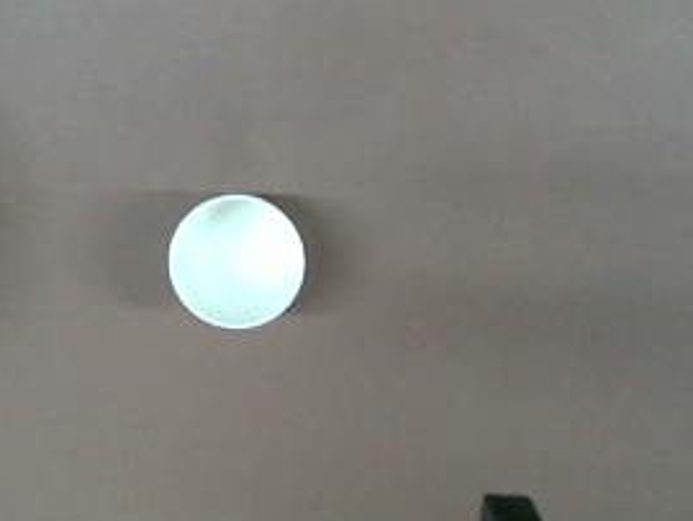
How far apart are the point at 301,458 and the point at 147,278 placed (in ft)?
0.516

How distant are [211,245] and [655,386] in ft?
1.023

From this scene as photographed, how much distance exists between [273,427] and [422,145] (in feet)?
0.688

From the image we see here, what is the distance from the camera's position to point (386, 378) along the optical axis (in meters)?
0.667

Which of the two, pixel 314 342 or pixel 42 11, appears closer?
pixel 42 11

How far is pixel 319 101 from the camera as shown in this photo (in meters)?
0.630

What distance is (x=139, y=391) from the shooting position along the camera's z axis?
659 mm

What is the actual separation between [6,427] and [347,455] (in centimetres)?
22.8

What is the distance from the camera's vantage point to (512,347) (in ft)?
2.190

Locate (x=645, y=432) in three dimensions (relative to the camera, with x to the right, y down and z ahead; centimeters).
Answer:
(19.3, 11.1, 68.3)

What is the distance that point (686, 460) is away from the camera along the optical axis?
2.260 ft

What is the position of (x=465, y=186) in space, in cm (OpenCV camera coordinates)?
(7.5, -4.9, 64.6)

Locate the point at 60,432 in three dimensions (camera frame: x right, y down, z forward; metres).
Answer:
(-0.192, 0.115, 0.661)

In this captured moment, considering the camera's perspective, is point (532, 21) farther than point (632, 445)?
No

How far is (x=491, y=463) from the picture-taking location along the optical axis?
0.681 metres

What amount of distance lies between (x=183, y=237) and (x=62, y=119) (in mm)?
134

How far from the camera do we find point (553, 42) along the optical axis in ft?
2.072

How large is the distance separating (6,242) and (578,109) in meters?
0.378

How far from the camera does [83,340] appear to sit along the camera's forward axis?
0.650 meters

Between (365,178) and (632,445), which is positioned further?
(632,445)

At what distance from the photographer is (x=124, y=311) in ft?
2.127
